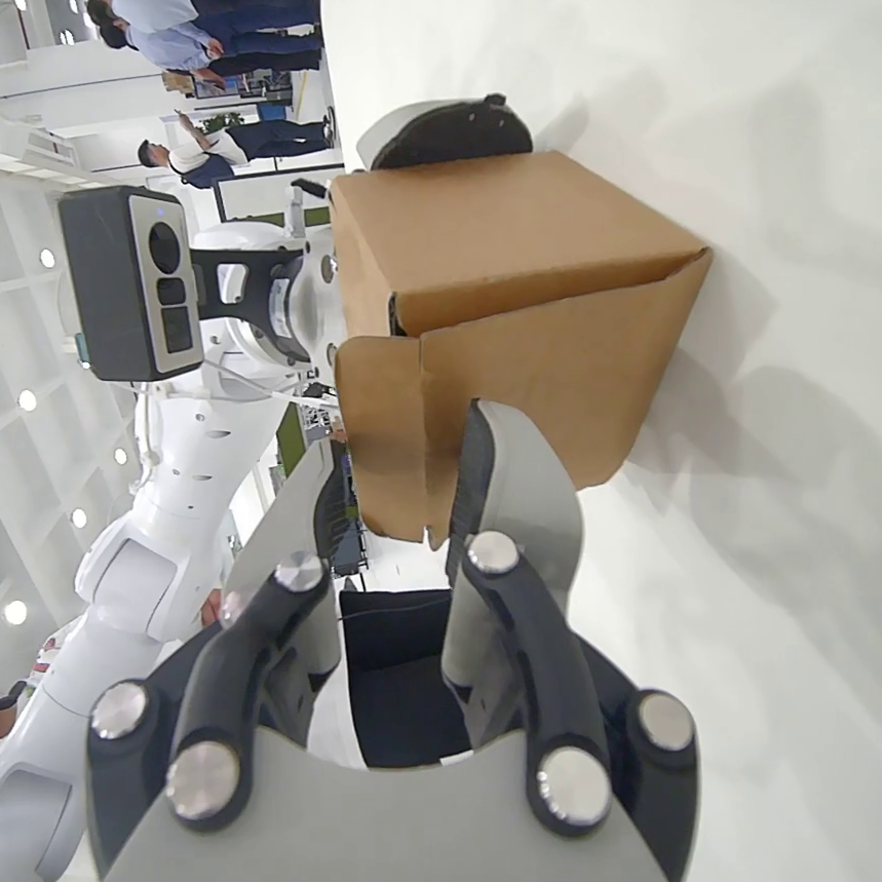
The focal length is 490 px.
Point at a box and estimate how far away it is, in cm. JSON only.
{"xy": [522, 281], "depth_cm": 11.1}
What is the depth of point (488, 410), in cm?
11.2
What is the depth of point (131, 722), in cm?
6.4
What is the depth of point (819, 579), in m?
0.109
